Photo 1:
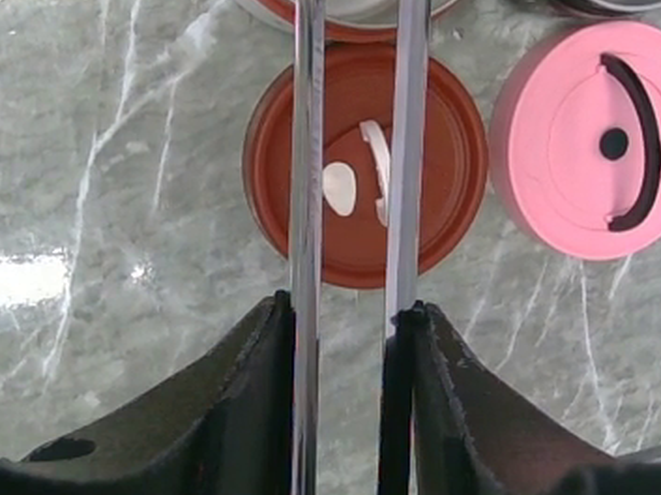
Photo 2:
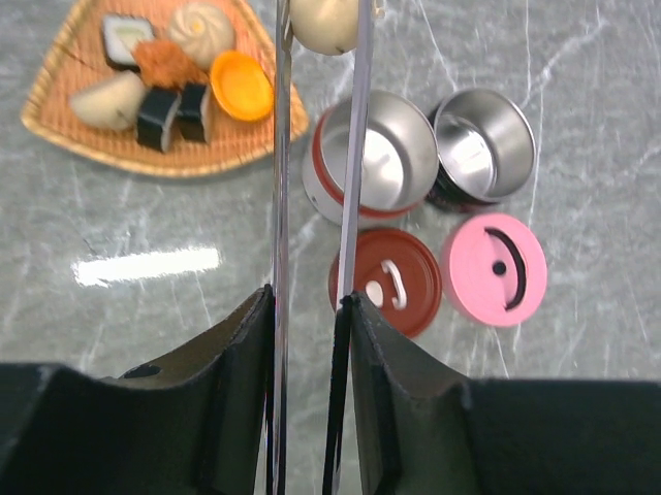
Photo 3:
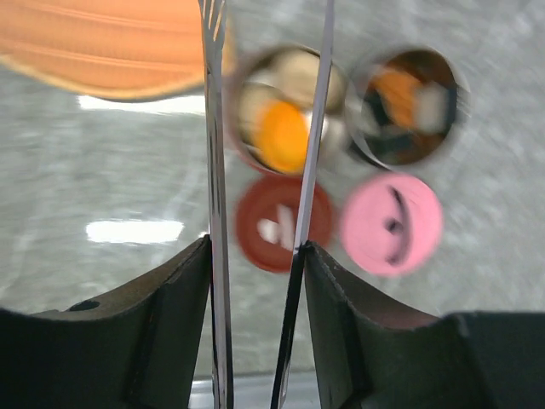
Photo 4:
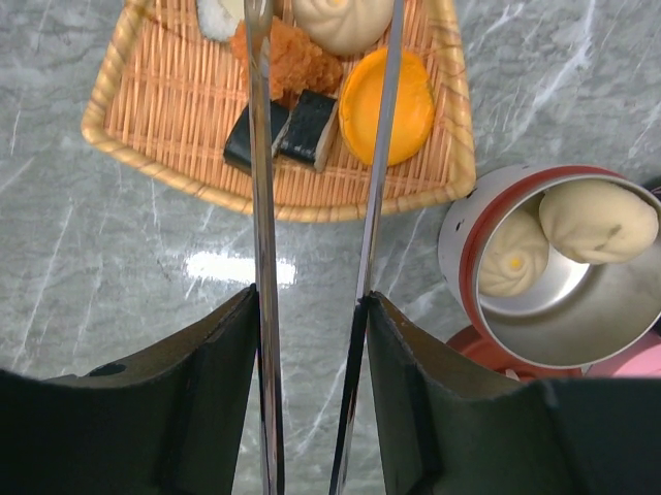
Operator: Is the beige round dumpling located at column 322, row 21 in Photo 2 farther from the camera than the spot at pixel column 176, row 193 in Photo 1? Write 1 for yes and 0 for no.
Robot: 0
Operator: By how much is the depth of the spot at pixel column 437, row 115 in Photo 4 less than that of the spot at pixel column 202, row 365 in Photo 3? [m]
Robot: 0.158 m
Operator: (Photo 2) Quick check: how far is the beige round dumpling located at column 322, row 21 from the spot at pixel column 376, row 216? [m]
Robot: 0.211 m
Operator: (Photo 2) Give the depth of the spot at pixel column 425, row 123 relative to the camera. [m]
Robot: 0.361 m
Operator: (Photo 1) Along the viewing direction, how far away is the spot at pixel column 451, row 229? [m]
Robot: 0.351 m
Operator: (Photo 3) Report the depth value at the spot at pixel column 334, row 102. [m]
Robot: 0.299 m
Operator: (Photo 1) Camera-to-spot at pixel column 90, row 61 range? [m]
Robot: 0.310 m
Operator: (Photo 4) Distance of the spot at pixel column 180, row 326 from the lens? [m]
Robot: 0.308 m
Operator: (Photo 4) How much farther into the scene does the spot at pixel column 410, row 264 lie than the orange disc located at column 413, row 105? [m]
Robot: 0.065 m
